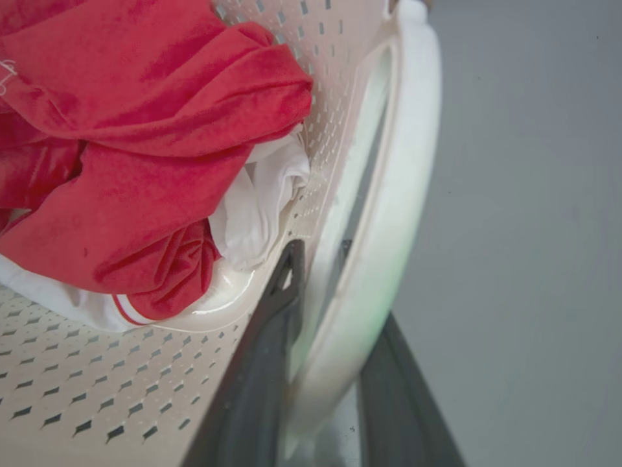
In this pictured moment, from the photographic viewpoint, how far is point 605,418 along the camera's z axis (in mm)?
391

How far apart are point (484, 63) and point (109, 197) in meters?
0.52

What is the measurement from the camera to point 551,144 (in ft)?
1.47

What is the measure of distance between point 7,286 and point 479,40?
2.001ft

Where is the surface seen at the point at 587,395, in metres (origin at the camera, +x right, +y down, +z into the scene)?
(0.357, 0.210, 0.396)

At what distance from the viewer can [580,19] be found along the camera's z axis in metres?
0.48

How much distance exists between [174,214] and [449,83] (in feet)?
1.47

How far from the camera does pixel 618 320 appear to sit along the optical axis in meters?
0.41

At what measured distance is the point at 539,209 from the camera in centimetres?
43.4

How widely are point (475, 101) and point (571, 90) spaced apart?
0.512 ft

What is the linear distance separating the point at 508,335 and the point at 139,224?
0.44m

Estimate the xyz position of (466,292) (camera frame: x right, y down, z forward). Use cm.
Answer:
(20.3, 7.6, 41.5)

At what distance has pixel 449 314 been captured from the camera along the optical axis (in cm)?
41.0

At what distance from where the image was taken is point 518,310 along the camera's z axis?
41.2 centimetres

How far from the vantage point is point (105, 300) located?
0.647 ft

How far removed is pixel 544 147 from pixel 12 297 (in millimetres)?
602

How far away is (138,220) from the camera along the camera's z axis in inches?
6.30

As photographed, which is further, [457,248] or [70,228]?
[457,248]

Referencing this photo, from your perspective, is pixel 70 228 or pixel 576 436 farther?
pixel 576 436

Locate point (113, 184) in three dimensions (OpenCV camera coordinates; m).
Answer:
(-0.098, -0.025, 0.160)

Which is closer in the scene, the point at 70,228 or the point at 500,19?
the point at 70,228
